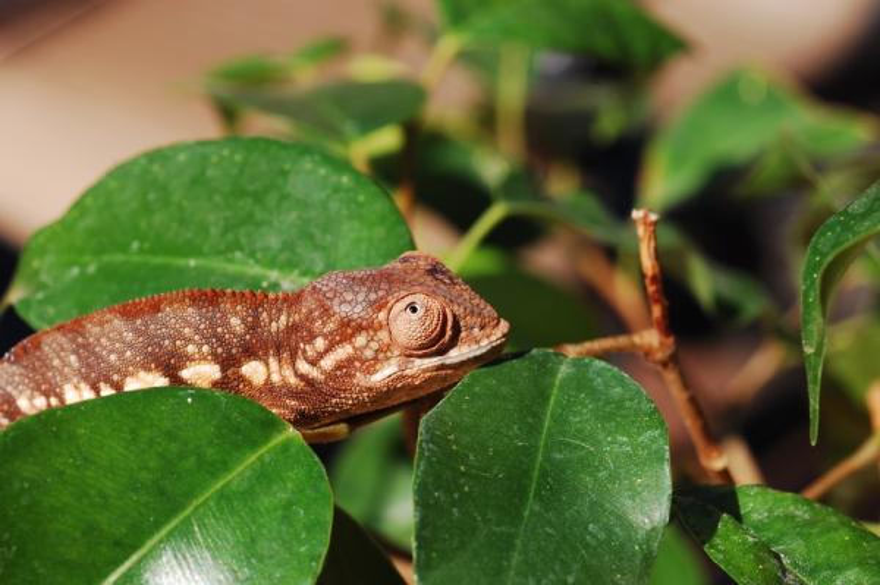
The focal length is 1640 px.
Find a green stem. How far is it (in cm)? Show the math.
Position in the image: (512, 100)
Edge pixels: (511, 156), (514, 44)
Size in pixels = √((514 − 511)² + (156 − 44)²) = 112 px
True size ≈ 3.3 cm
Distance from the camera = focal length × true size ÷ size in pixels = 1640 × 3.3 ÷ 112 = 48.3 cm
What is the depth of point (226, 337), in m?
0.270
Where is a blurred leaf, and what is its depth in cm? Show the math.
Position in the image: (206, 229)
Edge pixels: (21, 261), (387, 197)
Size in pixels = √((387 − 21)² + (261 − 197)²) = 372 px
True size ≈ 6.5 cm
Distance from the camera = focal length × true size ÷ size in pixels = 1640 × 6.5 ÷ 372 = 28.7 cm
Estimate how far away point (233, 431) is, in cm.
24.3
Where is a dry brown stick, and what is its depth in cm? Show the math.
Position in the image: (662, 351)
Edge pixels: (632, 213), (715, 480)
Size in pixels = √((715 − 632)² + (480 − 213)²) = 280 px
True size ≈ 4.5 cm
Distance from the camera = focal length × true size ÷ size in pixels = 1640 × 4.5 ÷ 280 = 26.4 cm
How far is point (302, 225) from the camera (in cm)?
28.1
